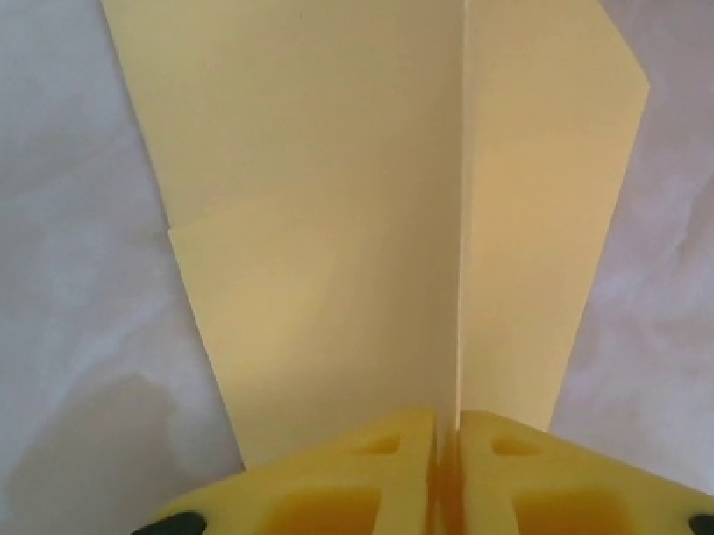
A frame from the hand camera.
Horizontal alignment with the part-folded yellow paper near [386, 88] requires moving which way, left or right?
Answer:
Left.
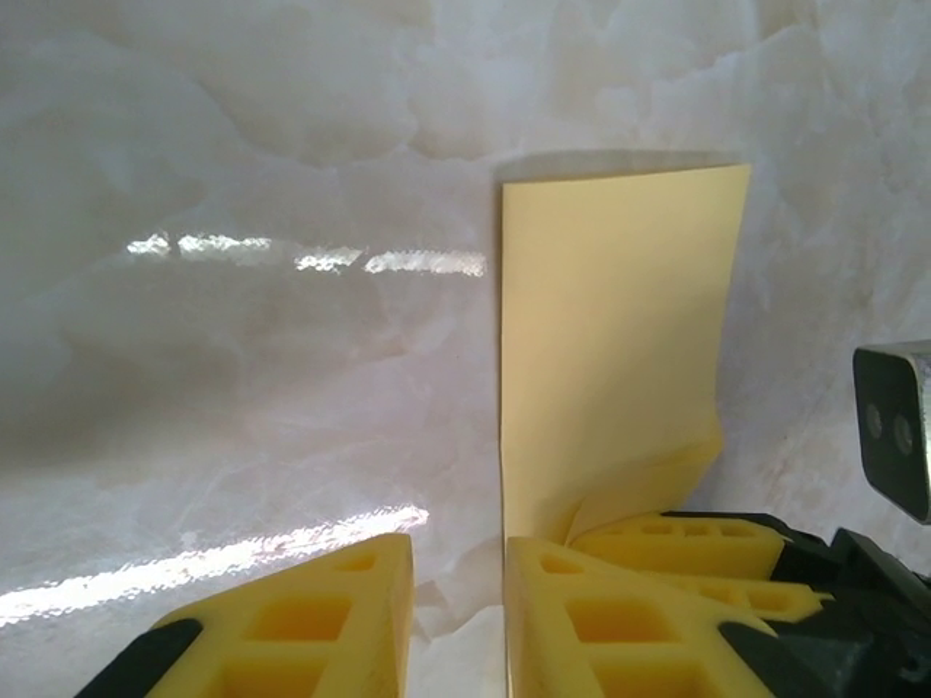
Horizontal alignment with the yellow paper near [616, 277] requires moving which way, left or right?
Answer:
Right.
